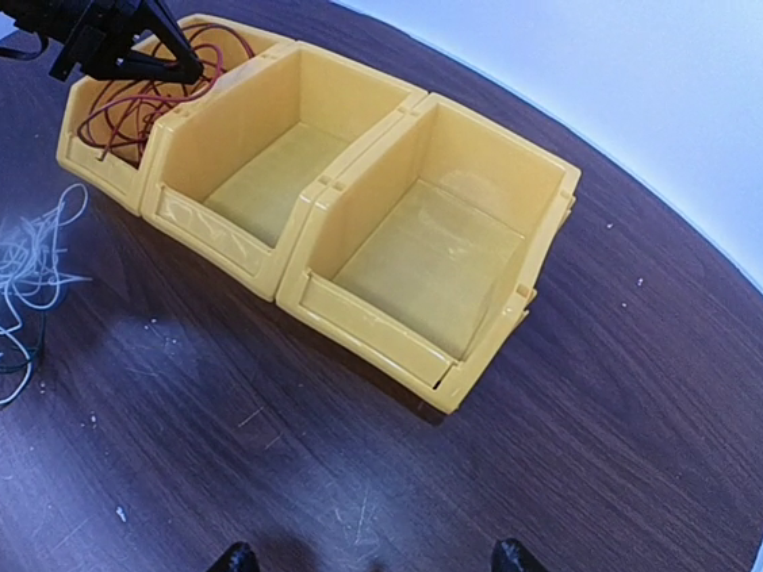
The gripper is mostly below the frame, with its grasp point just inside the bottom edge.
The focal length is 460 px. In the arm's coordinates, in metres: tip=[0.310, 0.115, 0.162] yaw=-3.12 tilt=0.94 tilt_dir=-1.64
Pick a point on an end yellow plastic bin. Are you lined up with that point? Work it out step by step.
End yellow plastic bin: at (422, 246)
Where the gripper would land if lowered vertically: (341, 564)
Gap right in the image ≈ 0.055 m
Gap up in the image ≈ 0.210 m
Image right, in the arm's axes = (cos(yaw), sin(yaw)) = (cos(-3.12), sin(-3.12)) = (-1.000, -0.022)
Image up, in the arm's axes = (-sin(yaw), cos(yaw)) = (0.022, -1.000)
Move = gap right · image right + gap up · image up = 0.055 · (-1.000, -0.022) + 0.210 · (0.022, -1.000) = (-0.050, -0.211) m
New position = tip + move = (0.310, 0.115) + (-0.050, -0.211) = (0.260, -0.096) m
Distance to move = √((-0.050)² + (-0.211)²) = 0.217 m
Lined up (within 0.02 m)? 0.217 ≥ 0.02, so no
